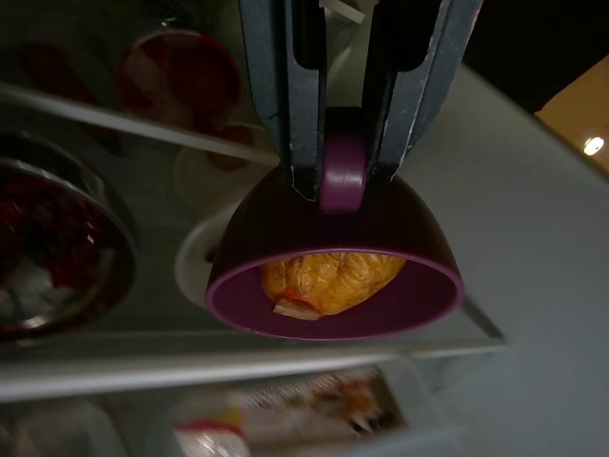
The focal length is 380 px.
Relative to the camera, the point at (x=312, y=423) sits at a depth of 7.1 inches.
Relative to the camera, the point at (x=244, y=318) sits at a depth of 6.6 inches.
Relative to the camera, the point at (x=324, y=270) sits at a depth of 5.7 inches.
Relative to the camera, the point at (x=294, y=209) sits at a depth of 4.3 inches.
Relative to the camera, the point at (x=340, y=279) sits at a depth of 5.7 inches.
